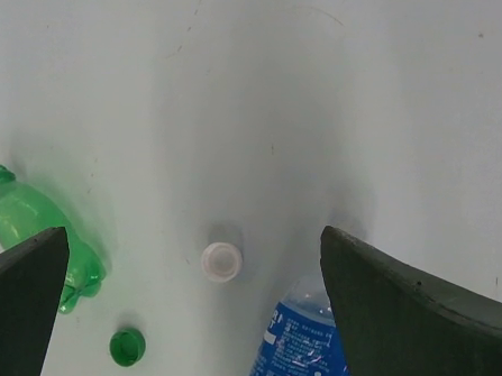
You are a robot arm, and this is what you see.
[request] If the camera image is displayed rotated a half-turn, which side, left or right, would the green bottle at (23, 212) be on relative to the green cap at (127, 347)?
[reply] right
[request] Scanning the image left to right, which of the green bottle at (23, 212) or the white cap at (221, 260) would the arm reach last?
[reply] the white cap
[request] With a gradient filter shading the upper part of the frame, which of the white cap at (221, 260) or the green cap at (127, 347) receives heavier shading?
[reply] the white cap
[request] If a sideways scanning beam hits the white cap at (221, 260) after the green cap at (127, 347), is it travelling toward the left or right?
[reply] right
